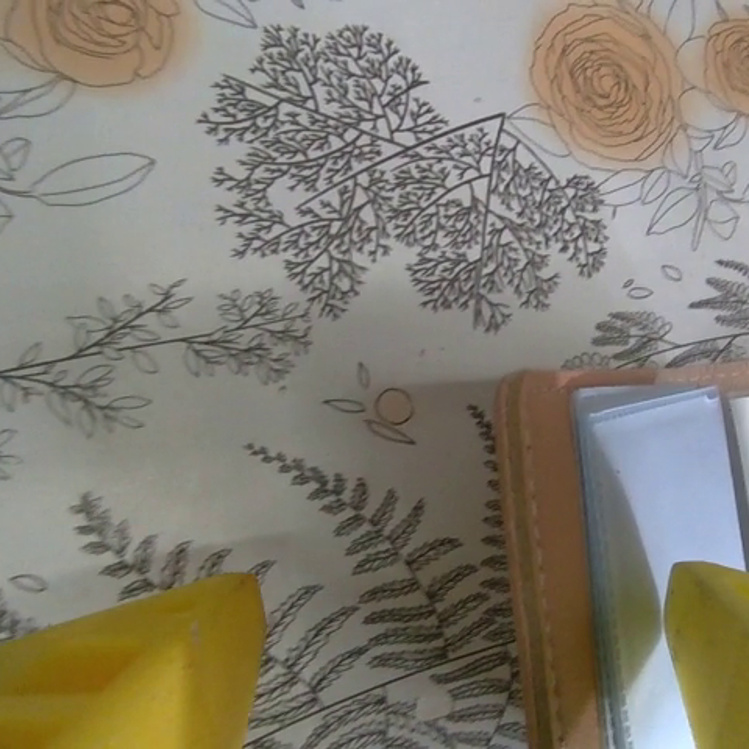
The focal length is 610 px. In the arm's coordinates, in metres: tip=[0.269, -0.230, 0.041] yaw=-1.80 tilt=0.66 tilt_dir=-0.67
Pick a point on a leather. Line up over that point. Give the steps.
Leather: at (539, 468)
Going straight down, the gripper lands at: (422, 569)
Gap right in the picture ≈ 0.015 m
Gap up in the picture ≈ 0.019 m
Picture right, in the arm's axes = (cos(yaw), sin(yaw)) = (cos(-1.80), sin(-1.80)) = (-0.227, -0.974)
Picture up, in the arm's axes = (-sin(yaw), cos(yaw)) = (0.974, -0.227)
Move = gap right * picture right + gap up * picture up = 0.015 * (-0.227, -0.974) + 0.019 * (0.974, -0.227) = (0.015, -0.019) m
New position = tip + move = (0.269, -0.230) + (0.015, -0.019) = (0.284, -0.249) m
Distance to move = sqrt(0.015^2 + (-0.019)^2) = 0.024 m
Lined up before moving (within 0.02 m)? 0.024 >= 0.02, so no
